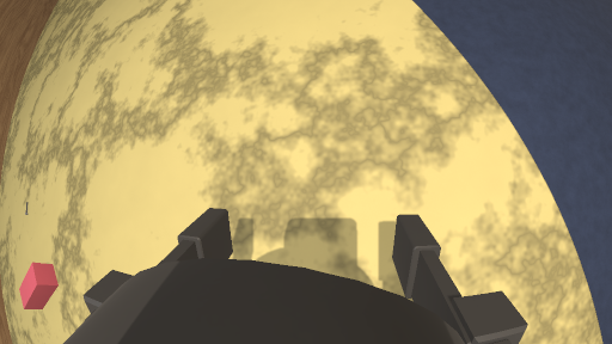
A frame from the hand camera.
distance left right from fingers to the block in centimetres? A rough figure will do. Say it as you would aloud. Thirty-two centimetres to the left.
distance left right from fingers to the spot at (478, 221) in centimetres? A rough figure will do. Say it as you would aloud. Ten centimetres to the right.
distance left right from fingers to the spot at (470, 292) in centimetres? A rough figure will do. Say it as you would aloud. Nine centimetres to the right.
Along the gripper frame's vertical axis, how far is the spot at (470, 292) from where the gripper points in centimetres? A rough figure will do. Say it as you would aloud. Five centimetres down.
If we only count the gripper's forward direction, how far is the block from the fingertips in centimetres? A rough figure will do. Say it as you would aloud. Three centimetres.
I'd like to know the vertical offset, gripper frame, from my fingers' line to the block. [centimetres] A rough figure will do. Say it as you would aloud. Eleven centimetres down.
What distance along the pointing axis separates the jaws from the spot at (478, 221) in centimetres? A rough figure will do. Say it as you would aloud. Four centimetres.
